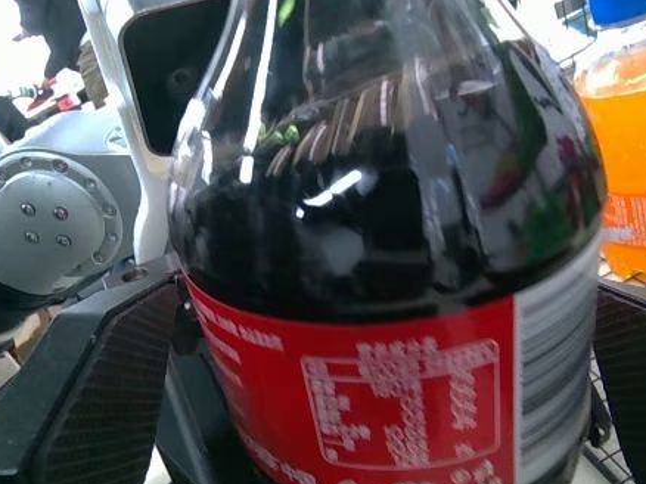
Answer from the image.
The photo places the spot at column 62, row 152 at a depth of 20.2 cm.
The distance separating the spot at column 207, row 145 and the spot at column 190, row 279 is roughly 1.7 cm.
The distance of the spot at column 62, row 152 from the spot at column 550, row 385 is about 18.4 cm.
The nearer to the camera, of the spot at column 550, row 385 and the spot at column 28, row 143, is the spot at column 550, row 385.
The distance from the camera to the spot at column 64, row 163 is 20.2 cm.
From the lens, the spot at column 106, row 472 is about 6.6 cm away.
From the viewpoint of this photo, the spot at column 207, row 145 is 7.1 cm away.
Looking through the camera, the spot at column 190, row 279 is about 7.4 cm away.
